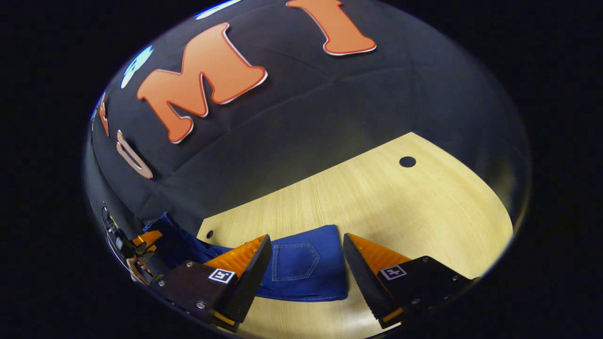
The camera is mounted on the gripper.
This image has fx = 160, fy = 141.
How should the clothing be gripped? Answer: Pinch a fabric edge firmly between the fingers and lift it slowly.
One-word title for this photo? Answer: Jeans
what is distance of the table at pixel <400, 212> to the camera
Give it in m. Round it. Answer: 0.28 m.
camera to the spot at <268, 136> distance pls
Give it in m. Round it. Answer: 0.40 m.
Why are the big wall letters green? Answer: They're orange, not green.
